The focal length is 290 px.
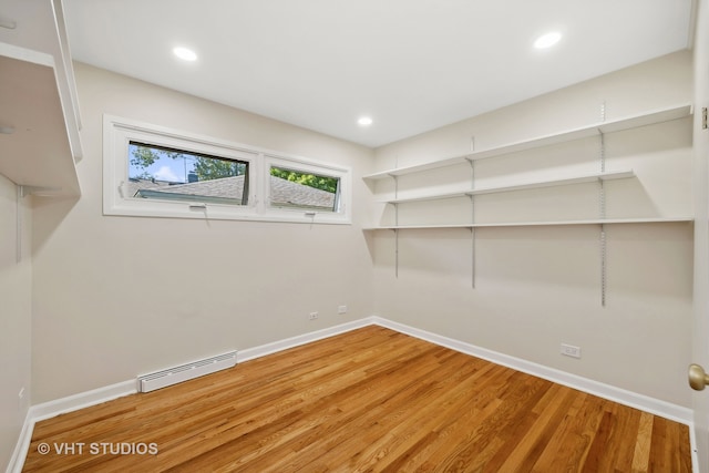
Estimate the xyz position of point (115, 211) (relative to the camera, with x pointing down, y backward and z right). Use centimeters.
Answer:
(-21, -234, -193)

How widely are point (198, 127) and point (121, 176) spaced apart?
80cm

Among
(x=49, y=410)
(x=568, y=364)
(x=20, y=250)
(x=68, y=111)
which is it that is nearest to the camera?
(x=68, y=111)

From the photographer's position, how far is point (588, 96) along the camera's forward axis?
97.0 inches

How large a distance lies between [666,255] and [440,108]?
2.22 m

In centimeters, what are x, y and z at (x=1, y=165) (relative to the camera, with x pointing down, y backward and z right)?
(-32, -129, -157)

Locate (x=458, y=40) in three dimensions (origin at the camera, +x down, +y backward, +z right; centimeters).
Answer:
(-135, -200, 71)

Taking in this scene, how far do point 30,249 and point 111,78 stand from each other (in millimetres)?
1437

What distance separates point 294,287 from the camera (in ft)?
11.2

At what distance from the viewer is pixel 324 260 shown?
3.72m

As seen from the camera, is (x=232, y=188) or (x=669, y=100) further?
(x=232, y=188)

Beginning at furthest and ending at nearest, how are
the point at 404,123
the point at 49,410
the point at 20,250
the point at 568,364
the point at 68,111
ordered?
the point at 404,123
the point at 568,364
the point at 49,410
the point at 20,250
the point at 68,111

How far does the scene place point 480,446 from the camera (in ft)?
5.89

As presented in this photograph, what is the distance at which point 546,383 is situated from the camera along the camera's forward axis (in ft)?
8.36

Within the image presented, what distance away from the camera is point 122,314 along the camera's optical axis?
2.35 meters

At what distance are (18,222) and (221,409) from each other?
176cm

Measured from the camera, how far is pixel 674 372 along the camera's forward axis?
2072 millimetres

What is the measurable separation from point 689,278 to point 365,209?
3176mm

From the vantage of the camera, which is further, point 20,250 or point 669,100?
point 669,100

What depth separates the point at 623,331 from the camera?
2.28 meters

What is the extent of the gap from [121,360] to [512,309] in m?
3.52

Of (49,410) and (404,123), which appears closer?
(49,410)

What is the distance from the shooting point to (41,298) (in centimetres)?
205
